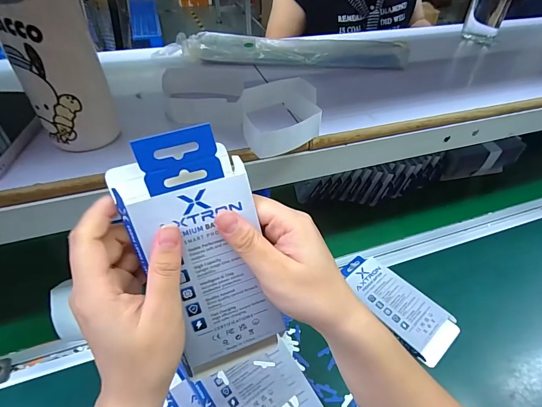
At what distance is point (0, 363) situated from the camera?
410 millimetres

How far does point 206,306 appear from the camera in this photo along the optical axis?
249 mm

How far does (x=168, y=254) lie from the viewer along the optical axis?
0.711ft

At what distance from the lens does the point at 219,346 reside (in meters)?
0.26

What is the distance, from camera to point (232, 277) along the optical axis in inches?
9.79

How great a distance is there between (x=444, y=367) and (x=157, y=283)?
38.3cm

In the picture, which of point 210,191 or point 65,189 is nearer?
point 210,191

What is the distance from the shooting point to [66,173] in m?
0.33

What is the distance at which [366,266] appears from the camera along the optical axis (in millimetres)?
504

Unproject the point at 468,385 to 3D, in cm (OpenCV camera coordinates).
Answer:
(24.7, 22.7, 40.5)

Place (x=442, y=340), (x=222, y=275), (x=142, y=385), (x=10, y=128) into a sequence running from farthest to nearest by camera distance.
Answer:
(x=442, y=340) > (x=10, y=128) > (x=222, y=275) > (x=142, y=385)

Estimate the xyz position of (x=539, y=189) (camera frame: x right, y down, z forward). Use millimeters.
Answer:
(610, -31, 741)

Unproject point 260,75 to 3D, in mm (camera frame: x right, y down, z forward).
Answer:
(-14, -177, 481)

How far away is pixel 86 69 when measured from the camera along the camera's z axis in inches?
11.72

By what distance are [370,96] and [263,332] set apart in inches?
25.62

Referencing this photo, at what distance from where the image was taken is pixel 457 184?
0.70 m

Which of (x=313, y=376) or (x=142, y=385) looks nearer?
(x=142, y=385)

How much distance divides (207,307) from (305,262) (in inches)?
3.19

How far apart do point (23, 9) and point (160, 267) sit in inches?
8.09

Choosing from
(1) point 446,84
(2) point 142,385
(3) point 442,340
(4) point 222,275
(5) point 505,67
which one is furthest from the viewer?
(5) point 505,67

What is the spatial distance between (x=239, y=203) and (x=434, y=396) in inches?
8.63

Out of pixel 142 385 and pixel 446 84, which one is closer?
pixel 142 385

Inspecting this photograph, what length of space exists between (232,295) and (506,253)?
507 millimetres
